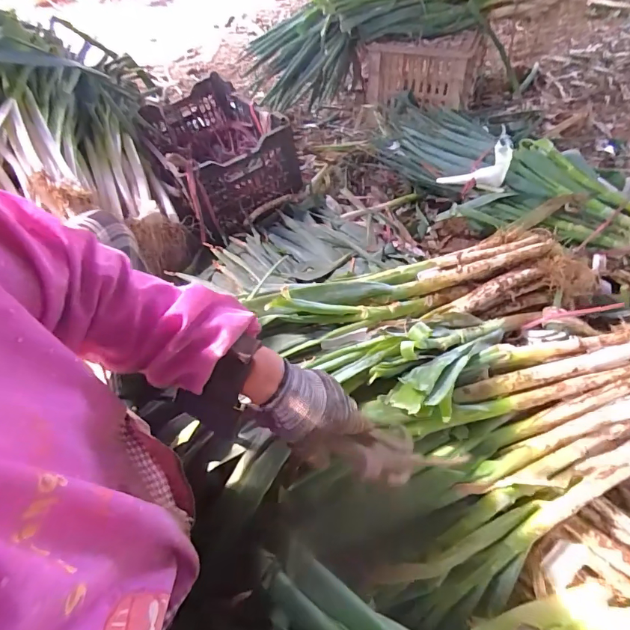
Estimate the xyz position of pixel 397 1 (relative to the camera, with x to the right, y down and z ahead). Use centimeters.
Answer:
(24.7, -93.7, 125.0)

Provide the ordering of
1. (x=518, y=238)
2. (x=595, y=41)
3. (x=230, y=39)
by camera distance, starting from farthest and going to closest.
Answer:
1. (x=230, y=39)
2. (x=595, y=41)
3. (x=518, y=238)

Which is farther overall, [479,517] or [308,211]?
[308,211]

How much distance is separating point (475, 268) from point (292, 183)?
62.0 cm

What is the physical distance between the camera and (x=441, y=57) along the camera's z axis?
127.9cm

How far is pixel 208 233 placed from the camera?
1121 mm

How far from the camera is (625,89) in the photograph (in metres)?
1.571

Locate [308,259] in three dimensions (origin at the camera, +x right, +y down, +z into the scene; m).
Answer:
(-0.016, -0.139, 1.047)

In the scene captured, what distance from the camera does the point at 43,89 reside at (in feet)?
3.470

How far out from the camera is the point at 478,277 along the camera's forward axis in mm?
844

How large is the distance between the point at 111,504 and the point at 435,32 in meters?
1.511

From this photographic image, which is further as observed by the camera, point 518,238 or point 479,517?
point 518,238

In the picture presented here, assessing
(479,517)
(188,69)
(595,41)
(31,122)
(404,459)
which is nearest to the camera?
(404,459)

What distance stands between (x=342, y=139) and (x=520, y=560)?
1376 mm

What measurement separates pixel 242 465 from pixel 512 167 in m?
0.980

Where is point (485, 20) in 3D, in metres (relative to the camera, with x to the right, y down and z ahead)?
(0.511, -0.884, 1.259)

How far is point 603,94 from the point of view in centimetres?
151.4

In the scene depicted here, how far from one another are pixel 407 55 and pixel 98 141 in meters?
0.956

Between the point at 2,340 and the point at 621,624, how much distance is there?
78.2 centimetres

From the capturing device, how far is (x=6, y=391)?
253 millimetres

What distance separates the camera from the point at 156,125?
130.1cm

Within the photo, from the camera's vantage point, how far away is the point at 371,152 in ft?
4.121

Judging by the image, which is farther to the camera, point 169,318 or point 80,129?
point 80,129
